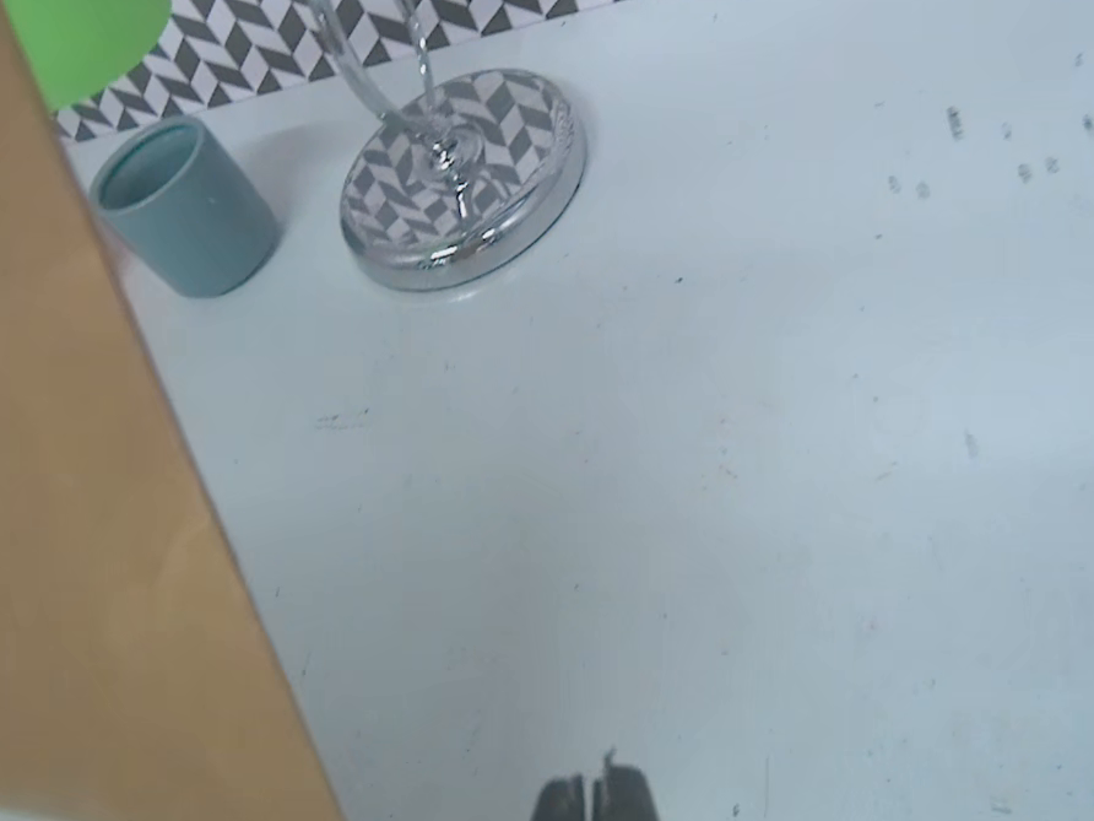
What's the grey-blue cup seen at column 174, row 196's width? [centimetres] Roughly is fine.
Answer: About 10cm.
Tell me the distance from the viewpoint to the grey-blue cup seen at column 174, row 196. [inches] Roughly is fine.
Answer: About 17in.
